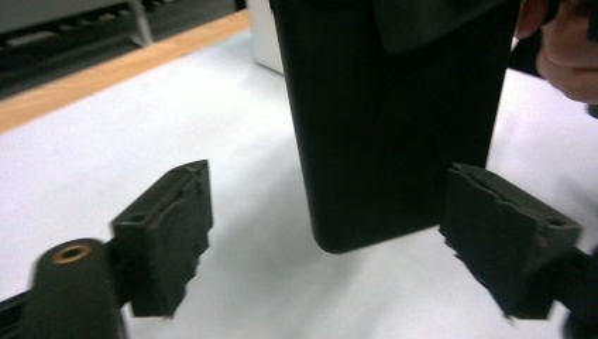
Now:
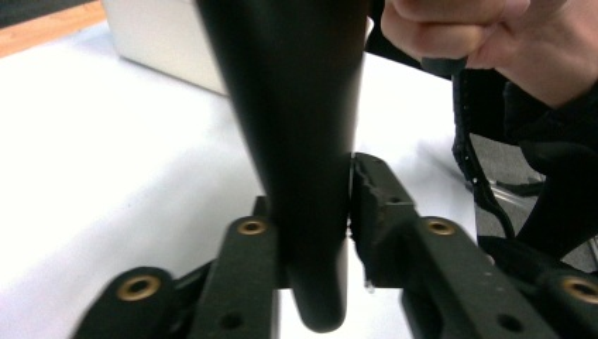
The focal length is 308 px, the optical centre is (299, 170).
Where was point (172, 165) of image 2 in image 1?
[291, 164]
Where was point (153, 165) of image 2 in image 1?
[274, 162]
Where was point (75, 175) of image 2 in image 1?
[213, 162]
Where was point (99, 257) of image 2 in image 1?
[226, 236]
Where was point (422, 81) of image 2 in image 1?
[569, 101]
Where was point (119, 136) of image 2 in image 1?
[248, 132]
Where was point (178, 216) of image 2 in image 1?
[292, 212]
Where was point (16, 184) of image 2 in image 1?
[172, 163]
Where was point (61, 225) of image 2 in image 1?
hidden
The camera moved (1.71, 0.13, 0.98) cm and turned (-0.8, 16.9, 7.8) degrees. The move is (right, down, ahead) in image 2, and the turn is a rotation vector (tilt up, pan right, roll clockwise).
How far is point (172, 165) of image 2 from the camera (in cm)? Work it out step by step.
Match in image 1: (291, 164)
Lens distortion: small
Corrected for the turn = (291, 164) rotated by (0.8, -16.9, -7.8) degrees = (196, 167)
Disparity in x = 196 − 172 = 24 px
Pixels from centre = 196 − 299 = -103 px
Depth = (focal length × move right − pixels from centre × move ahead) / disparity = (308 × 1.71 − (-103) × 0.98) / 24 = (526.68 − (-100.94)) / 24 = 627.62 / 24 = 26.2 cm
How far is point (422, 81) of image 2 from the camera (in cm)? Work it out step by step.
Match in image 1: (569, 101)
Lens distortion: small
Corrected for the turn = (569, 101) rotated by (0.8, -16.9, -7.8) degrees = (430, 84)
Disparity in x = 430 − 422 = 8 px, too small to triangulate
Depth ≈ 44.9 cm
